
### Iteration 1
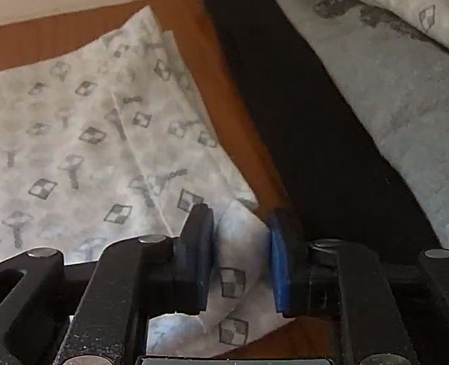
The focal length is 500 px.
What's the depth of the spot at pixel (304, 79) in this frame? 0.221 meters
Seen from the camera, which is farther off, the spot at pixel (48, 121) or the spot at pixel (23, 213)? the spot at pixel (48, 121)
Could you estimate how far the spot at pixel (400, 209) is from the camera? 0.156 meters
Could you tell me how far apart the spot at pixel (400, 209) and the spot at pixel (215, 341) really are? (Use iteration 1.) 0.072 meters
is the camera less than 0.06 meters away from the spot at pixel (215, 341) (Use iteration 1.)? no

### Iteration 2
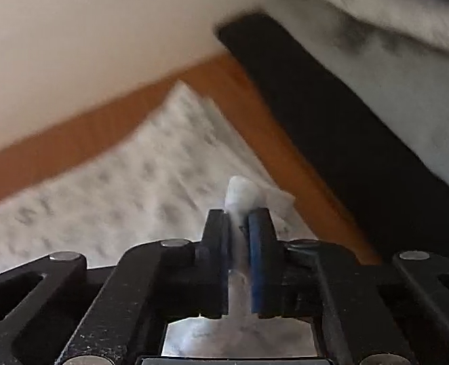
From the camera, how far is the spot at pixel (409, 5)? 0.226 meters
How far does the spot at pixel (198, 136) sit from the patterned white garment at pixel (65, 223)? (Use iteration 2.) 0.084 meters

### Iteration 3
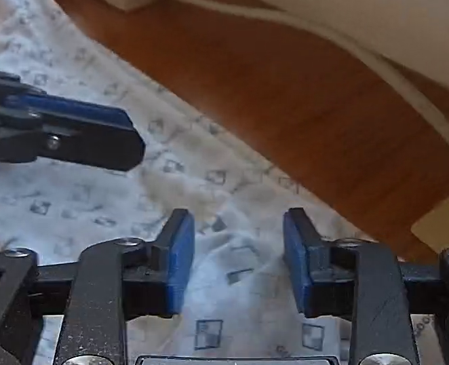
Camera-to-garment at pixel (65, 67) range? 0.316 meters
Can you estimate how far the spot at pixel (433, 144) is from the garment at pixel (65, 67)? 0.230 meters
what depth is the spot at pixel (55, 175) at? 0.234 meters

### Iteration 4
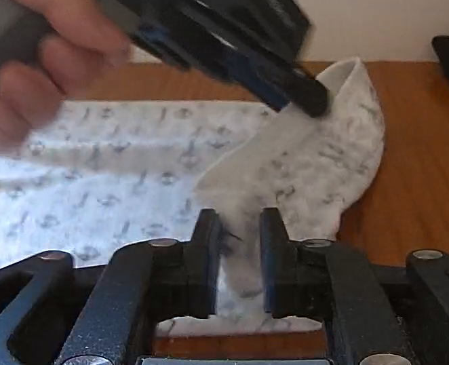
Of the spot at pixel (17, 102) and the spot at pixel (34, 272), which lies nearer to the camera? the spot at pixel (34, 272)
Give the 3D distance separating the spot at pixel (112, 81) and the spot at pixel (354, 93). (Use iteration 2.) 0.200 meters
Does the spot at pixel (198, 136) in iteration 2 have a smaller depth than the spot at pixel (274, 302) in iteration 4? no

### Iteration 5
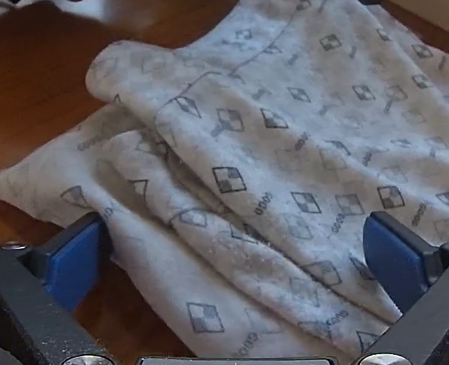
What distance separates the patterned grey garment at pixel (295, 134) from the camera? 0.167 meters
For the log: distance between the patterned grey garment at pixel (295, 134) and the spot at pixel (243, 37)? 0.070 meters
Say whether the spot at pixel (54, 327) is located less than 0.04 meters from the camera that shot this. no

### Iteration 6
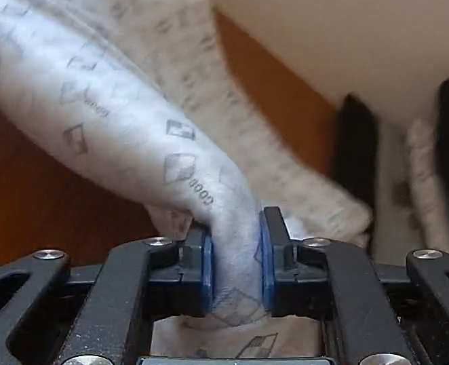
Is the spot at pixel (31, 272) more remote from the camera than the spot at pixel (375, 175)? no
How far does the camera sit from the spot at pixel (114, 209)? 0.252 meters
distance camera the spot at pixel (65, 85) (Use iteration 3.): 0.296 meters
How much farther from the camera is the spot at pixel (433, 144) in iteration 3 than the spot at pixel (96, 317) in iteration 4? 0.153 meters
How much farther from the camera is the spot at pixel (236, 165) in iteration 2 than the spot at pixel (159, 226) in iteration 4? 0.035 meters
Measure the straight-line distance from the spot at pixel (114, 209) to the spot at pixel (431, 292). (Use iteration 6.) 0.196 meters
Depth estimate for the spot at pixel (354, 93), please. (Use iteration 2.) 0.245 meters
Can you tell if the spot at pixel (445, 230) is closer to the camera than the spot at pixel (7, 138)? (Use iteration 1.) yes
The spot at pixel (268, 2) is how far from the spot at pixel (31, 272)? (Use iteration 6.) 0.425 meters
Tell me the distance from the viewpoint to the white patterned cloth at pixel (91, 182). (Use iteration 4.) 0.247 meters
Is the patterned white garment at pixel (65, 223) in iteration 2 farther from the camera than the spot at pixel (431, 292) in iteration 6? yes
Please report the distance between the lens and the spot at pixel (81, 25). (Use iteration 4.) 0.147 meters
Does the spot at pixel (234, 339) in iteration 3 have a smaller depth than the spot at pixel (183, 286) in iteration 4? no
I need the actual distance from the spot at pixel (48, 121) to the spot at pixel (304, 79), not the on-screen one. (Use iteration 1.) 0.116 meters
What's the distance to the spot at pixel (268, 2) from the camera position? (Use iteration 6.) 0.458 meters
